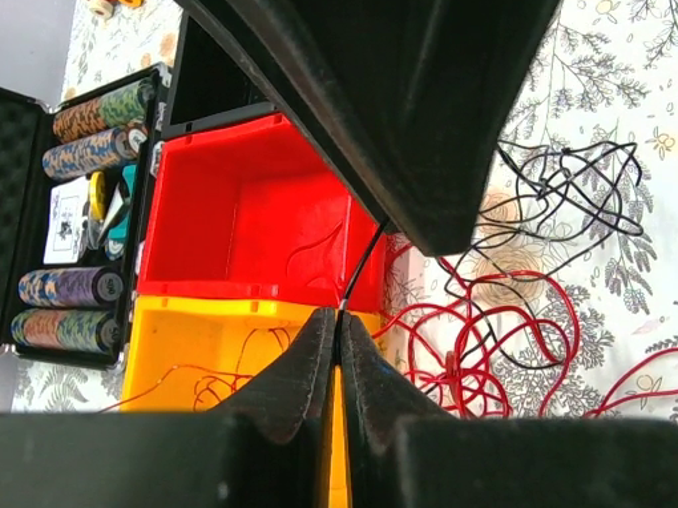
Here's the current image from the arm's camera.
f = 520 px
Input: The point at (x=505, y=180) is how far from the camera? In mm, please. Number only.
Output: 323
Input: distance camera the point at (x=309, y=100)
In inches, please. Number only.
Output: 3.7
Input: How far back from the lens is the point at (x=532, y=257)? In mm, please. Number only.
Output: 305
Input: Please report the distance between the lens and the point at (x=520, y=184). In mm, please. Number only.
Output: 318
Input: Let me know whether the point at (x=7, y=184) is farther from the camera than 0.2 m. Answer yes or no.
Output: Yes.
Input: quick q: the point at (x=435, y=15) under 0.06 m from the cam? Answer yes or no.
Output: No.
